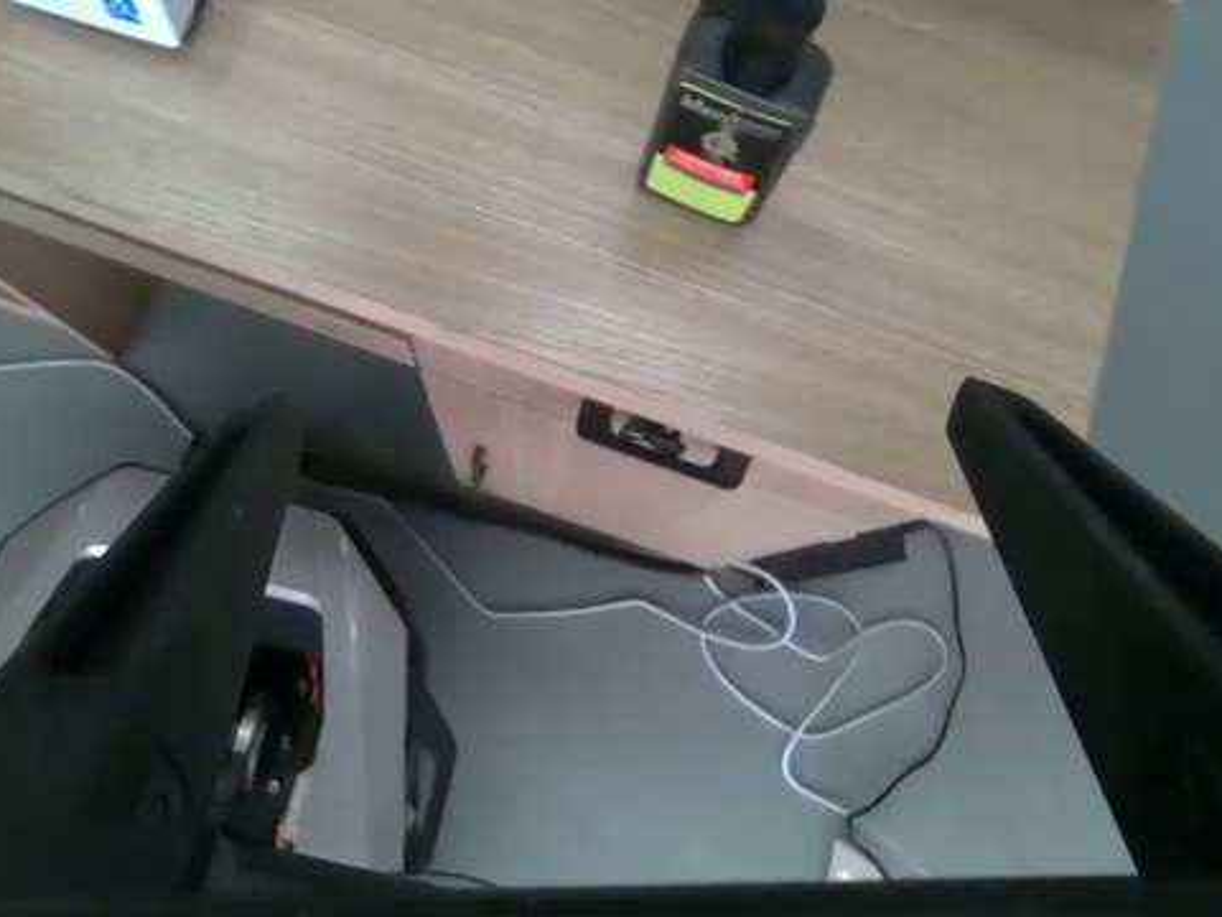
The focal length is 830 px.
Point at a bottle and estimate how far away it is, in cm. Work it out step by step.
Position in the image: (752, 72)
Edges: (669, 71), (809, 126)
Apparent span = √((809 - 669)² + (126 - 71)²) = 150 px
True span ≈ 6.2 cm
Distance from the camera = focal length × true span / apparent span = 830 × 6.2 / 150 = 34.3 cm
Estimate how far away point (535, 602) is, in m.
1.10
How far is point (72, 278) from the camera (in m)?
0.96
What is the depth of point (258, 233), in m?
0.41
